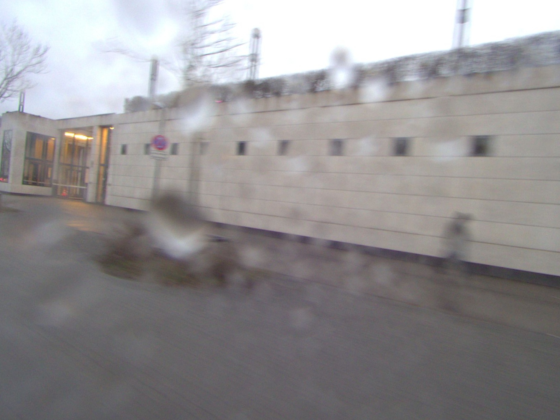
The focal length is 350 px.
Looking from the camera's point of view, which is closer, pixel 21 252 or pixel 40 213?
pixel 21 252

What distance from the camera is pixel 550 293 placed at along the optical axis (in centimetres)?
772

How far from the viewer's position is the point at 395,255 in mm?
11178

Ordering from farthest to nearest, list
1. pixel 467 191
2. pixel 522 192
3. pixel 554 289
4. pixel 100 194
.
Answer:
pixel 100 194, pixel 467 191, pixel 522 192, pixel 554 289

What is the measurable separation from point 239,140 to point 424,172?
8321mm

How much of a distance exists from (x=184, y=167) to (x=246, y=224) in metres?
5.07

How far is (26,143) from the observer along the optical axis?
84.5 feet

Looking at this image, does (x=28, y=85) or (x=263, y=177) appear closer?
(x=263, y=177)

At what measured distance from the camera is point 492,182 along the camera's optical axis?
9.64 m

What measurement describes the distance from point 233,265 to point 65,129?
2663 cm

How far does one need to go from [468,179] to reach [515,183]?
1193 millimetres

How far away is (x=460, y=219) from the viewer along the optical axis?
8.84m

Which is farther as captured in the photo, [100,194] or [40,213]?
[100,194]

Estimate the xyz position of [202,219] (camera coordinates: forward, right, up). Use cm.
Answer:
(1698, -369, -44)

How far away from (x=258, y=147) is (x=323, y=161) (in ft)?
11.0

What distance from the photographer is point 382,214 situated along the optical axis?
11.6m

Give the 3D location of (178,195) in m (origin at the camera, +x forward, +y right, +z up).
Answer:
(18.21, -5.10, 0.70)

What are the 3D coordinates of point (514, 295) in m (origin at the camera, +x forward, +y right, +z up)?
(7.09, 5.02, -1.76)

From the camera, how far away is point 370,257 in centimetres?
1085

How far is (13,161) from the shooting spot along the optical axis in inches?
999

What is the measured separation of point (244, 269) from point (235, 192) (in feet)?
31.7

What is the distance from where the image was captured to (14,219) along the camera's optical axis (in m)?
11.8

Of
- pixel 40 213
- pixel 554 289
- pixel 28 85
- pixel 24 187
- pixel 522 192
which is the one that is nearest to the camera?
pixel 554 289
